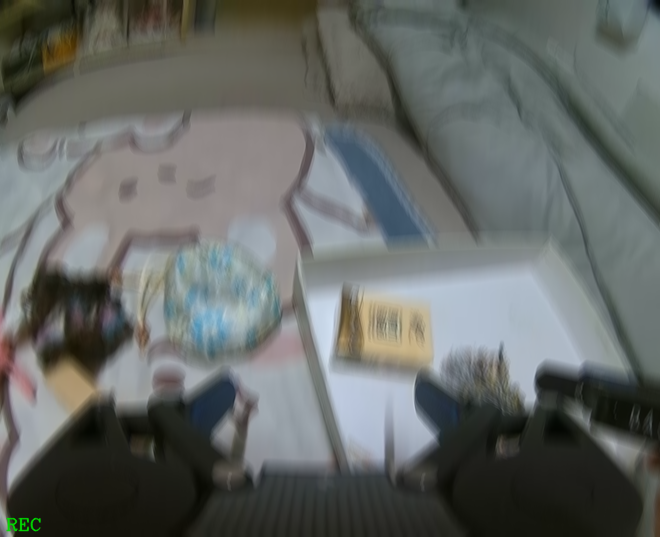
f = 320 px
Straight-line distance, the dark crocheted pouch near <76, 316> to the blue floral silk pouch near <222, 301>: 11 cm.
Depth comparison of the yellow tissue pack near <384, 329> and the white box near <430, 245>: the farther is the white box.
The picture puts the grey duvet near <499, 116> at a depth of 45 cm.
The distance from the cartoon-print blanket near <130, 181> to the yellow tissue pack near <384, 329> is 32 cm.
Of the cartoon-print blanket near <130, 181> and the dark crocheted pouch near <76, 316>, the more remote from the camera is the cartoon-print blanket.
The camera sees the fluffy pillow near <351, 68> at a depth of 57 cm.
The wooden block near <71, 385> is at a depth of 14 cm.
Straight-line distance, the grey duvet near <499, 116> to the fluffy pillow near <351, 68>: 31 cm.
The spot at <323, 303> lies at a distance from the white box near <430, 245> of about 10 cm.
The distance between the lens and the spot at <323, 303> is 26 cm.
